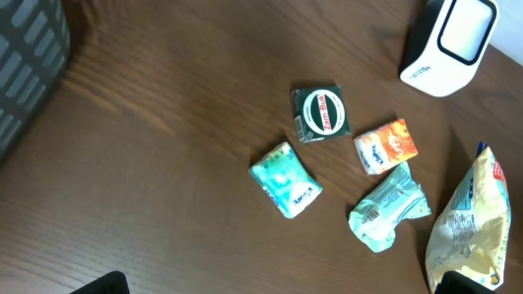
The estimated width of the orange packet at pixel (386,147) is five centimetres.
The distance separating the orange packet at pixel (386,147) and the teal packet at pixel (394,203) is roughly seven centimetres.
